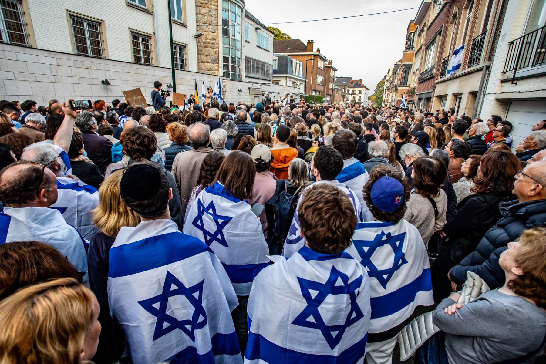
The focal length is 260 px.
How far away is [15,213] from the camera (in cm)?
167

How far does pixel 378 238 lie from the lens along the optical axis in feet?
6.42

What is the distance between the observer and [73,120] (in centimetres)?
338

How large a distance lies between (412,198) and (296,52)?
205 ft

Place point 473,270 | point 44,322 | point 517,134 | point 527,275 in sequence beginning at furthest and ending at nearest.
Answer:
point 517,134 → point 473,270 → point 527,275 → point 44,322

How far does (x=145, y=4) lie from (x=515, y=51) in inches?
639

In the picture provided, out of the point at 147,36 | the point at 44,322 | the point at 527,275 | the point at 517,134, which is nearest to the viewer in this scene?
the point at 44,322

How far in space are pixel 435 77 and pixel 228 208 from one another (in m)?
21.4

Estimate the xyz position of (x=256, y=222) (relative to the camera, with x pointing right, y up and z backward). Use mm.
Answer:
(-158, -384, -2467)

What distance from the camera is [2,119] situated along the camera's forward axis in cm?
414

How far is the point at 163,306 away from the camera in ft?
5.42

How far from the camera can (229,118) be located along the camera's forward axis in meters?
7.38

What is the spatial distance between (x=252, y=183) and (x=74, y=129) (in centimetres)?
256

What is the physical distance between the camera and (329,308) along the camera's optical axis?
4.85ft

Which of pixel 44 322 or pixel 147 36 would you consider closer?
pixel 44 322

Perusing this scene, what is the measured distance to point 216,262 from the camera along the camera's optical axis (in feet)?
6.82

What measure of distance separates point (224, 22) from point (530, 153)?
23.6 meters

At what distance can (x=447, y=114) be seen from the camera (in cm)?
1078

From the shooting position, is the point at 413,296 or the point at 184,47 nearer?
the point at 413,296

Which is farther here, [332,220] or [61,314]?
[332,220]

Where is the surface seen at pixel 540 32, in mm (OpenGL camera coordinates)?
(7260, 4069, -7012)

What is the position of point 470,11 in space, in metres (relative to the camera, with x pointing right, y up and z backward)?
(9.89, 8.53, -12.95)

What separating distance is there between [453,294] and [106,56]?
14.9 m
